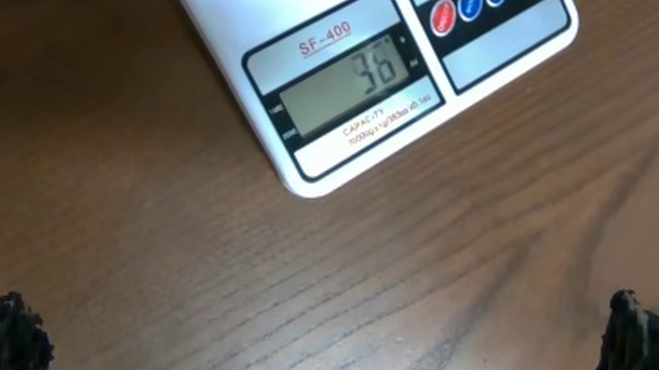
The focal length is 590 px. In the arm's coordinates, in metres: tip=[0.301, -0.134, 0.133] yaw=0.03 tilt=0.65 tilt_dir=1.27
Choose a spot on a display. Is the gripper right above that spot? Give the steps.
Display: at (365, 75)
Spot straight below the gripper: (240, 269)
Offset right in the image: about 0.044 m
Offset up in the image: about 0.076 m
Image right, in the arm's axes = (cos(yaw), sin(yaw)) = (cos(0.03), sin(0.03)) = (1.000, 0.030)
Image up, in the arm's axes = (-sin(yaw), cos(yaw)) = (-0.030, 1.000)
Move = offset right * image right + offset up * image up = 0.044 * (1.000, 0.030) + 0.076 * (-0.030, 1.000) = (0.042, 0.077) m
Goal = tip + move = (0.301, -0.134) + (0.042, 0.077) = (0.343, -0.057) m
Length of the move = sqrt(0.042^2 + 0.077^2) = 0.088 m
Lined up (within 0.02 m)? 0.088 >= 0.02, so no
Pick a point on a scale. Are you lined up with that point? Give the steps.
Scale: at (373, 19)
Spot straight below the gripper: (240, 269)
Offset right in the image: about 0.047 m
Offset up in the image: about 0.098 m
Image right, in the arm's axes = (cos(yaw), sin(yaw)) = (cos(0.03), sin(0.03)) = (1.000, 0.030)
Image up, in the arm's axes = (-sin(yaw), cos(yaw)) = (-0.030, 1.000)
Move = offset right * image right + offset up * image up = 0.047 * (1.000, 0.030) + 0.098 * (-0.030, 1.000) = (0.044, 0.099) m
Goal = tip + move = (0.301, -0.134) + (0.044, 0.099) = (0.345, -0.035) m
Length of the move = sqrt(0.044^2 + 0.099^2) = 0.108 m
Lined up (within 0.02 m)? 0.108 >= 0.02, so no
